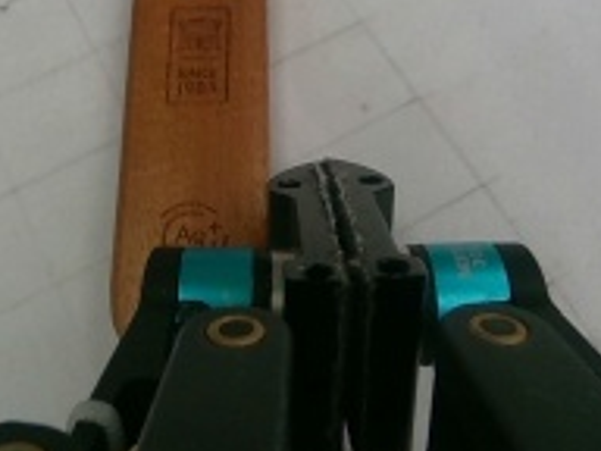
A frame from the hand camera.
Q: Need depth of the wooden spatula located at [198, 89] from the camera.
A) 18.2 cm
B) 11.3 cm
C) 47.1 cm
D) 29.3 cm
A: B
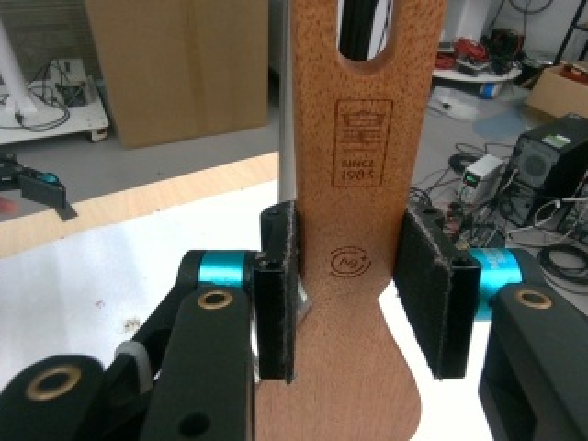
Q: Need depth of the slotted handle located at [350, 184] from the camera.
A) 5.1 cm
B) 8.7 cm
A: B
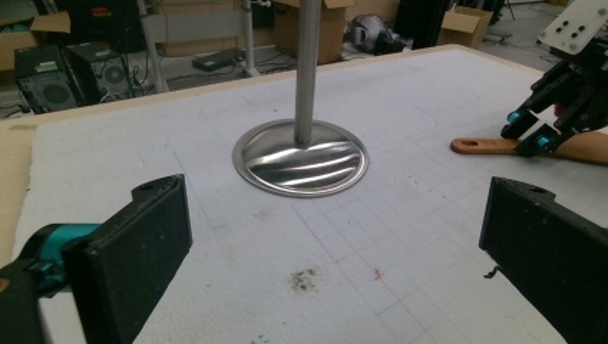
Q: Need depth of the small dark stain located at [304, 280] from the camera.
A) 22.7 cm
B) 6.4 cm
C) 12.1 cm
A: A
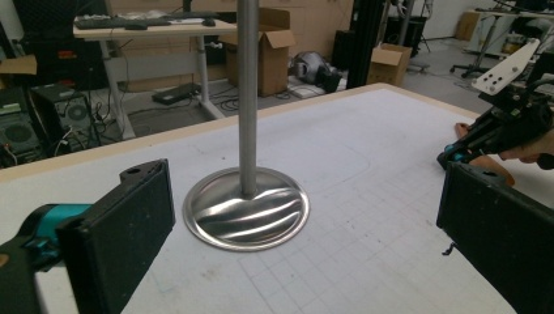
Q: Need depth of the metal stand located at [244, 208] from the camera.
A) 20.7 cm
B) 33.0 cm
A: B
